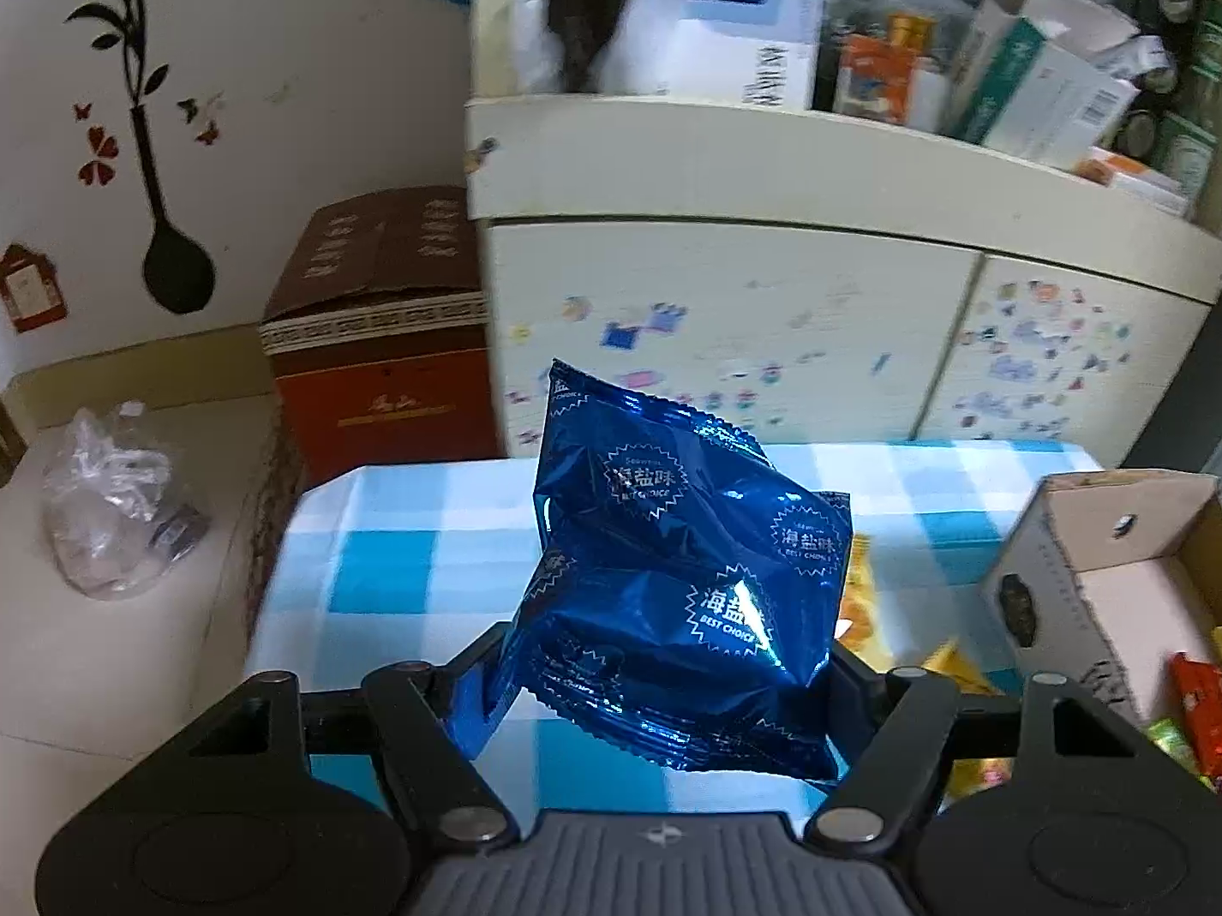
> What width must the gripper clear to close on the shiny blue snack packet?
6.4 cm.
> Of the box and the red-brown carton, which is a longer way from the camera?
The red-brown carton.
> Could you figure out which of the shiny blue snack packet and the cream cabinet is farther away?
The cream cabinet.
> What depth does the camera see the blue-and-white checked table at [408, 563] at?
31.1 cm.
